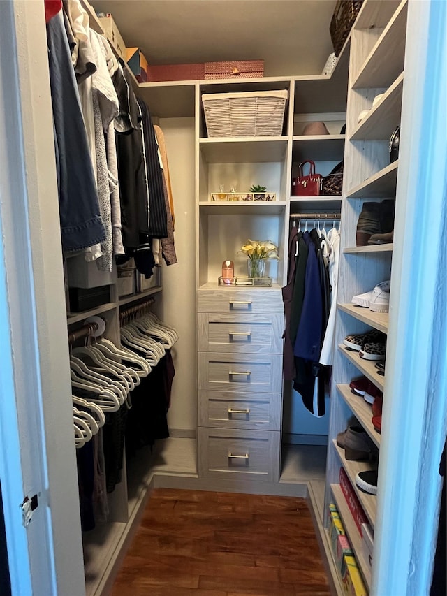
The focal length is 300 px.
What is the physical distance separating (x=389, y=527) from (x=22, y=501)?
67 centimetres

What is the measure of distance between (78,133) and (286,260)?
111 cm

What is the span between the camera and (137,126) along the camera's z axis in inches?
44.1

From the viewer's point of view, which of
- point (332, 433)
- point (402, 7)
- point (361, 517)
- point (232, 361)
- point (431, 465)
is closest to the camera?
point (431, 465)

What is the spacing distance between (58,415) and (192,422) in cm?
169

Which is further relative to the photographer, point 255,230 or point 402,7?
point 255,230

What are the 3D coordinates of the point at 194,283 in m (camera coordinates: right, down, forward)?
(-0.20, -0.10, 2.06)

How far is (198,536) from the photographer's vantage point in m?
1.50

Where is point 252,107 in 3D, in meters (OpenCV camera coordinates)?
(0.14, -0.95, 1.51)

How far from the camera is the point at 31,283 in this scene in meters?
0.53

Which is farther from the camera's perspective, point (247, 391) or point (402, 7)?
point (247, 391)

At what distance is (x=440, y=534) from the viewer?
0.55m

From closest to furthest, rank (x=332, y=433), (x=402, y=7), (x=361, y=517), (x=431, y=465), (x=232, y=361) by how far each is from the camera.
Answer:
(x=431, y=465), (x=402, y=7), (x=361, y=517), (x=332, y=433), (x=232, y=361)

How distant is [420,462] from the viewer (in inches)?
21.0

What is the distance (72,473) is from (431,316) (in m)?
0.77

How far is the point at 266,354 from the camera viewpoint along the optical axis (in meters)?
1.66

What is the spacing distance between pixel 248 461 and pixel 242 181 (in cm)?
170

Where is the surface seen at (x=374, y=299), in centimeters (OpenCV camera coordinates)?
(56, 1, 113)

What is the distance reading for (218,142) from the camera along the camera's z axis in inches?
62.6

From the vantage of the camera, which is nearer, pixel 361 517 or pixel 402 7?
pixel 402 7

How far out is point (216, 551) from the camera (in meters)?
1.42

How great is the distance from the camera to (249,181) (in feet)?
6.39

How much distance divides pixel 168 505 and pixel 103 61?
2016 mm
